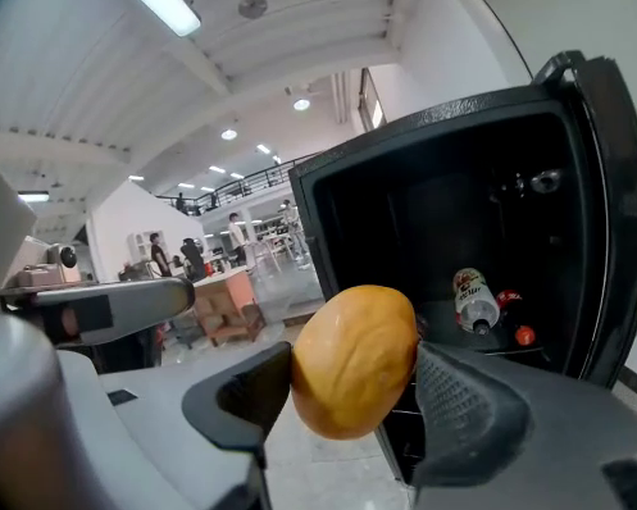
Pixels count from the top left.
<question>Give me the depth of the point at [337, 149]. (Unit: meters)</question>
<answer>That's 0.23 m.</answer>
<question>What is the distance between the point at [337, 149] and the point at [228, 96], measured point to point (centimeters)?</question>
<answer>It comes to 268 cm.</answer>
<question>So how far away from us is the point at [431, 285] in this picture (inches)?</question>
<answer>It's roughly 20 in from the lens.</answer>
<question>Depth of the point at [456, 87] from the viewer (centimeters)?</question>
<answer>I'd estimate 100 cm.</answer>
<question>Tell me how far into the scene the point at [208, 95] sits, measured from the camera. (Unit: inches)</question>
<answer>74 in, roughly.</answer>
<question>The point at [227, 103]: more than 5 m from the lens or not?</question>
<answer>nope</answer>
